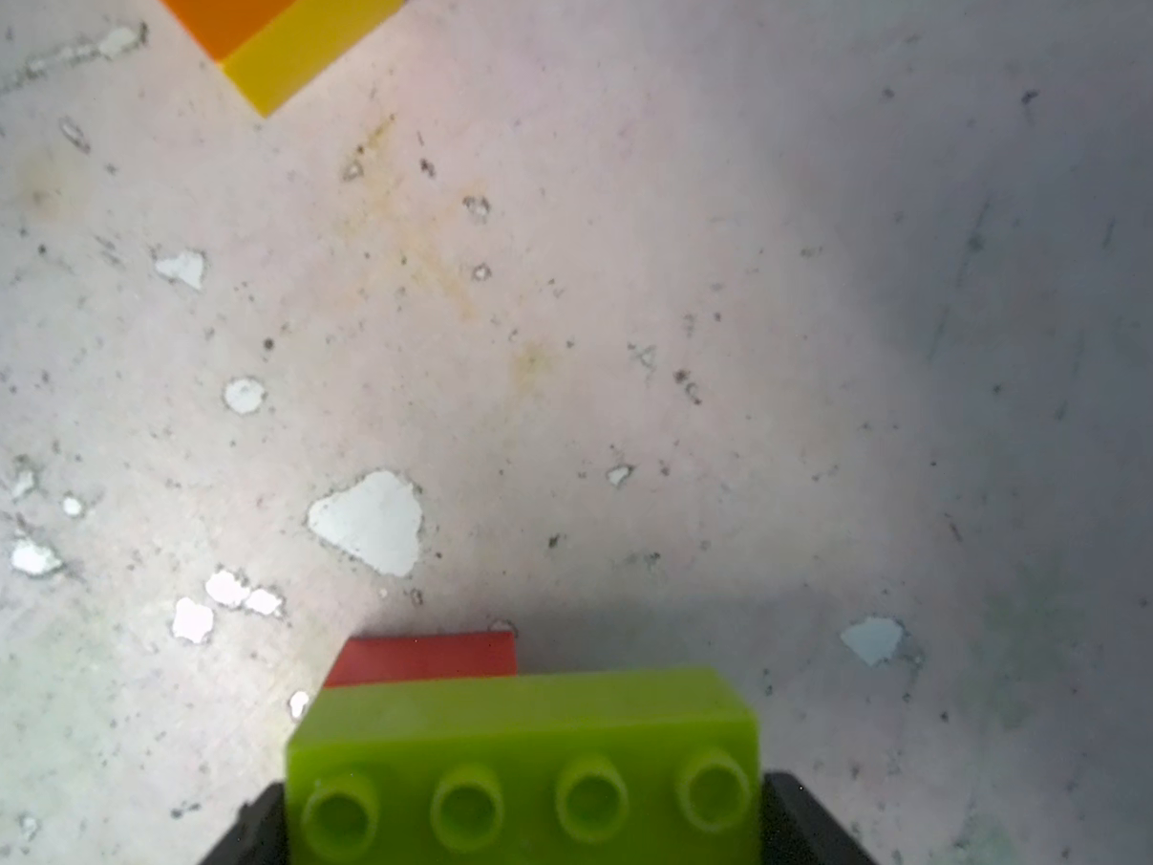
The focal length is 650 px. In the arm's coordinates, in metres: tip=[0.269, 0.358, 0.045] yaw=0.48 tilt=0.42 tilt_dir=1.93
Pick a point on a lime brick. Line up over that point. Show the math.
Lime brick: pixel (521, 826)
Going straight down, the gripper lands at: (516, 804)
Gap right in the picture ≈ 0.000 m
Gap up in the picture ≈ 0.004 m
Picture right, in the arm's axes = (cos(yaw), sin(yaw)) = (cos(0.48), sin(0.48)) = (0.887, 0.462)
Picture up, in the arm's axes = (-sin(yaw), cos(yaw)) = (-0.462, 0.887)
Move = gap right × picture right + gap up × picture up = 0.000 × (0.887, 0.462) + 0.004 × (-0.462, 0.887) = (-0.002, 0.004) m
Target = tip + move = (0.269, 0.358) + (-0.002, 0.004) = (0.267, 0.362) m
Length of the move = √((-0.002)² + 0.004²) = 0.004 m
Lined up to begin with (within 0.02 m)? 0.004 < 0.02, so yes
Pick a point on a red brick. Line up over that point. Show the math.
Red brick: pixel (430, 659)
Going straight down, the gripper lands at: (516, 804)
Gap right in the picture ≈ -0.015 m
Gap up in the picture ≈ 0.012 m
Picture right, in the arm's axes = (cos(yaw), sin(yaw)) = (cos(0.48), sin(0.48)) = (0.887, 0.462)
Picture up, in the arm's axes = (-sin(yaw), cos(yaw)) = (-0.462, 0.887)
Move = gap right × picture right + gap up × picture up = -0.015 × (0.887, 0.462) + 0.012 × (-0.462, 0.887) = (-0.019, 0.004) m
Target = tip + move = (0.269, 0.358) + (-0.019, 0.004) = (0.250, 0.362) m
Length of the move = √((-0.019)² + 0.004²) = 0.019 m
Lined up to begin with (within 0.02 m)? 0.019 < 0.02, so yes
